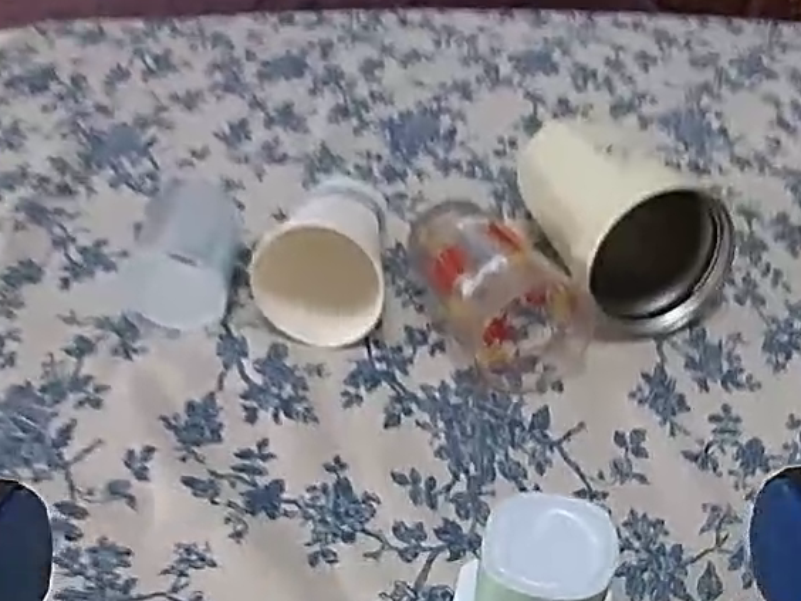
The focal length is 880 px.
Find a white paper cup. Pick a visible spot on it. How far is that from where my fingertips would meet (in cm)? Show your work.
Where the fingertips would meet: pixel (404, 468), depth: about 13.1 cm
White paper cup: pixel (314, 274), depth: about 46.5 cm
Ahead = object depth - fingertip depth = 46.5 - 13.1 = 33.4 cm
Right of the fingertips: about -4.8 cm
Down from the fingertips: about -1.6 cm
Total distance = sqrt(ahead^2 + right^2 + down^2) = sqrt(33.4^2 + (-4.8)^2 + (-1.6)^2) = 33.8 cm
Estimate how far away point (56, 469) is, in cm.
38.8
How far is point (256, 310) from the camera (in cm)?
49.4
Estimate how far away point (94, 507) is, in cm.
36.5
